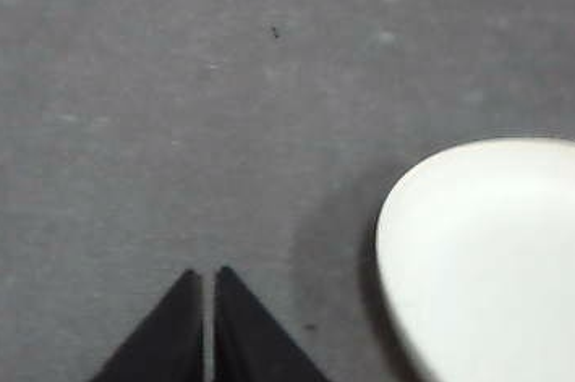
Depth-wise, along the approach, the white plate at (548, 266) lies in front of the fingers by 16.5 cm.
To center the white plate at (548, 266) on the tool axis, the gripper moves 14.2 cm to the right and 9.8 cm down.
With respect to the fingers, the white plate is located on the right.
